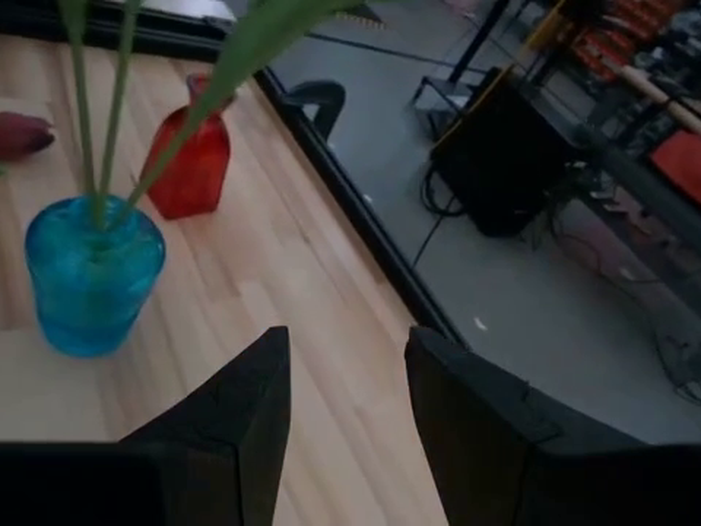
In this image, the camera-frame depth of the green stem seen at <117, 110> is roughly 20.6 centimeters.
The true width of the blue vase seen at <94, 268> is 6.2 centimeters.
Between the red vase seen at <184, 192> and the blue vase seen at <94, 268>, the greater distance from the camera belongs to the red vase.
